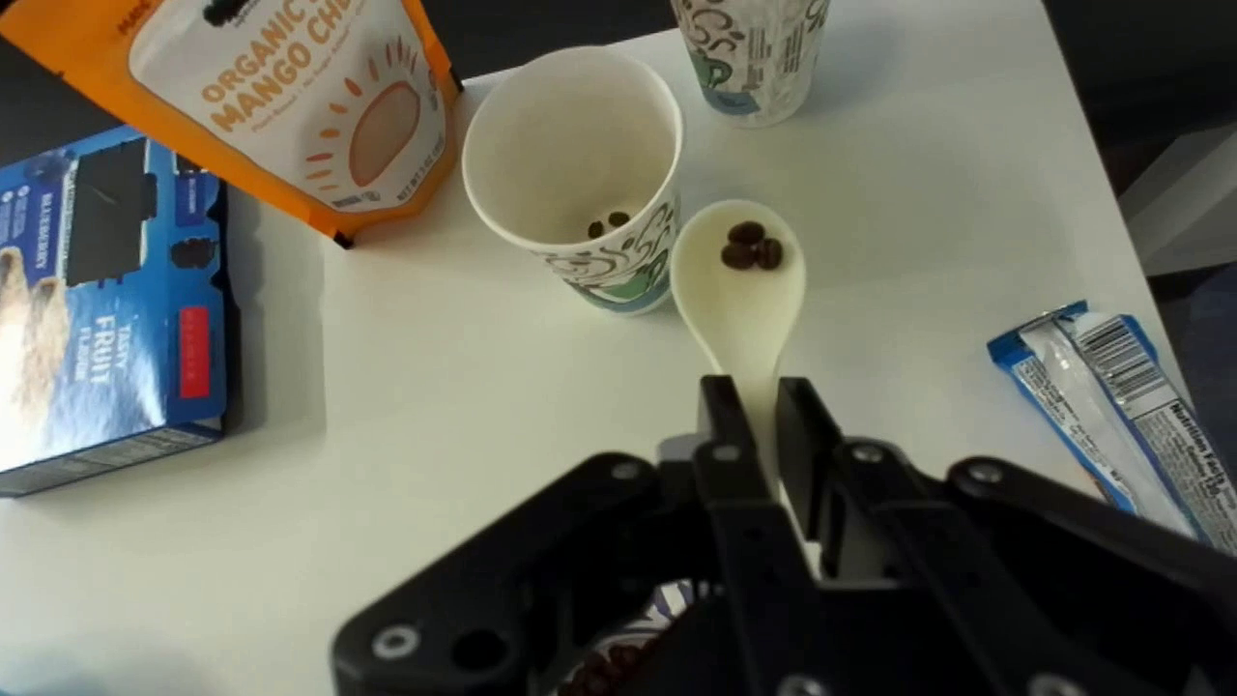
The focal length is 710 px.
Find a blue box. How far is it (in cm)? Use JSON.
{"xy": [136, 320], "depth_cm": 37.8}
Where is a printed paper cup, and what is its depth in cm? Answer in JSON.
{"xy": [634, 261], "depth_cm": 29.1}
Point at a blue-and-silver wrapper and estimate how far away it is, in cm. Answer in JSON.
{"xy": [1126, 417], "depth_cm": 28.1}
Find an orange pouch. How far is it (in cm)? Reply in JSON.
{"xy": [319, 107], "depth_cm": 31.8}
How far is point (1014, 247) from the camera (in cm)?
33.5
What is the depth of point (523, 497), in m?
0.35
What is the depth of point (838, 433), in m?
0.14
